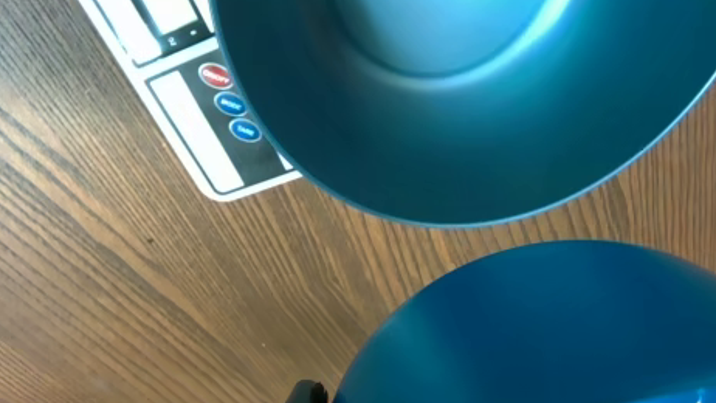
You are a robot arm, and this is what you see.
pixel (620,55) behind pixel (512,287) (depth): 11.7 cm
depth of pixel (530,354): 6.4 cm
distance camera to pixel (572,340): 6.4 cm
